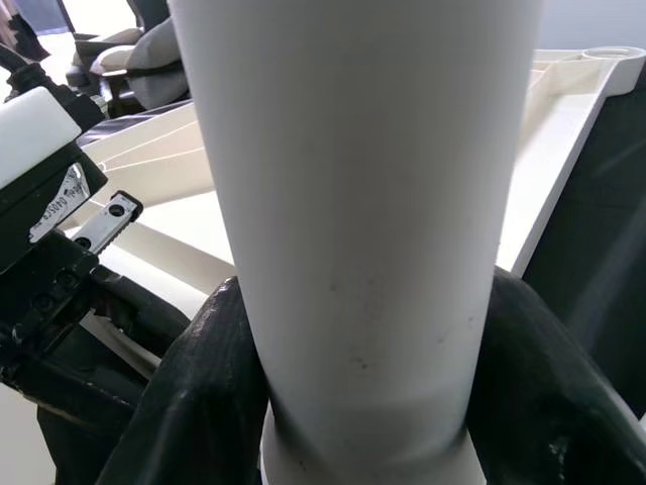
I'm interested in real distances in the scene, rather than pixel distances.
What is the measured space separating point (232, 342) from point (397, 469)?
0.107 ft

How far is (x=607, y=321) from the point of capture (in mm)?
215

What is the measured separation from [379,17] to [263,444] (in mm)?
70

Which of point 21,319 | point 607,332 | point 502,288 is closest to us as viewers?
point 502,288

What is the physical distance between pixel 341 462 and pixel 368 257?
0.036 metres

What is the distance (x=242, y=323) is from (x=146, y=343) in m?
0.118

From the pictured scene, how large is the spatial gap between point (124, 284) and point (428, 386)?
13.8cm

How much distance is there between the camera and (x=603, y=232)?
0.270m

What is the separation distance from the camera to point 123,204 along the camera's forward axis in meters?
0.183

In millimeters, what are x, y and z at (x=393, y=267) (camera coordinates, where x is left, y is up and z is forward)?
(-9, -3, 50)

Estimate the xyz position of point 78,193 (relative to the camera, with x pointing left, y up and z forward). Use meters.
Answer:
(0.072, 0.014, 0.121)

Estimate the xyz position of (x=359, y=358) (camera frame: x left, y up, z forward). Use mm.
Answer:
(-5, -16, 54)

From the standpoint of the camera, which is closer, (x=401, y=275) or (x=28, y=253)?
(x=401, y=275)

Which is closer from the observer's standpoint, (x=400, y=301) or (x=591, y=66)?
(x=400, y=301)

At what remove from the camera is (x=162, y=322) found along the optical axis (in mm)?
163

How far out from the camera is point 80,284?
0.472ft

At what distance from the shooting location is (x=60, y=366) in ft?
0.451

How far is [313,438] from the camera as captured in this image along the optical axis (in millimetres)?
64

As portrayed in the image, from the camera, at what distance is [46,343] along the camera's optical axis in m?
0.136

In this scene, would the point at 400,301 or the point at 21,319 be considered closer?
the point at 400,301

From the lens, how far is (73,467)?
0.495ft

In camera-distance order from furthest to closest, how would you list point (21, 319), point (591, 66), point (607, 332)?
point (591, 66), point (607, 332), point (21, 319)

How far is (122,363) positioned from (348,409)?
16.0cm
